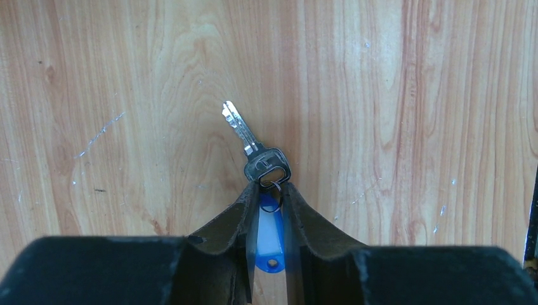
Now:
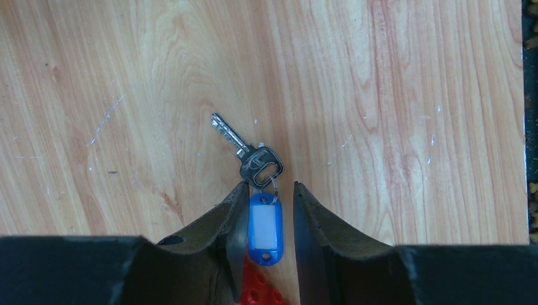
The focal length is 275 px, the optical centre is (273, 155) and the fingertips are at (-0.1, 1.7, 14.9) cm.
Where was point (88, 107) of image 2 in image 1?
[82, 116]
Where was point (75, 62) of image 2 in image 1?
[74, 66]
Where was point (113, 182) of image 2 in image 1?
[99, 201]
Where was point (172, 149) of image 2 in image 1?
[171, 176]
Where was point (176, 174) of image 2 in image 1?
[172, 203]
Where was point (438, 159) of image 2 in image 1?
[444, 230]
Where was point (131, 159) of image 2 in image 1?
[123, 180]
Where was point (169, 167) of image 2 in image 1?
[165, 195]
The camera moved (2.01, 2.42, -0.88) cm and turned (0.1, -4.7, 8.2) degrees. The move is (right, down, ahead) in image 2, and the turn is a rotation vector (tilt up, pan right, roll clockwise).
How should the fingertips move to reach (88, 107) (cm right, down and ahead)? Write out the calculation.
In image 1: (82, 116)
Lens distortion: small
With the camera's turn undone = (82, 116) rotated by (-0.1, 4.7, -8.2) degrees = (110, 143)
Parallax in y = 143 - 107 = 36 px
Pixels from centre = 143 - 155 = -12 px
Depth = (focal length · move down - pixels from centre · move ahead) / parallax = (275 · 2.42 - (-12) · (-0.88)) / 36 = (665.5 - 10.56) / 36 = 654.94 / 36 = 18.2 cm
Right of the camera ≈ -12.4 cm
Down from the camera ≈ -3.2 cm
Offset = (right, down, depth) - fingertips = (-12.4, -3.2, 18.2) - (-0.1, 1.7, 14.9) = (-12.3, -4.9, 3.3) cm
If I closed now, would that point be between the fingertips? no
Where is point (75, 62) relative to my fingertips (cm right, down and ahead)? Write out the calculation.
In image 1: (74, 66)
Lens distortion: small
With the camera's turn undone = (74, 66) rotated by (-0.1, 4.7, -8.2) degrees = (97, 97)
Parallax in y = 97 - 62 = 35 px
Pixels from centre = 97 - 155 = -58 px
Depth = (focal length · move down - pixels from centre · move ahead) / parallax = (275 · 2.42 - (-58) · (-0.88)) / 35 = (665.5 - 51.04) / 35 = 614.46 / 35 = 17.6 cm
Right of the camera ≈ -12.9 cm
Down from the camera ≈ -6.0 cm
Offset = (right, down, depth) - fingertips = (-12.9, -6.0, 17.6) - (-0.1, 1.7, 14.9) = (-12.8, -7.7, 2.7) cm
If I closed now, would that point be between the fingertips? no
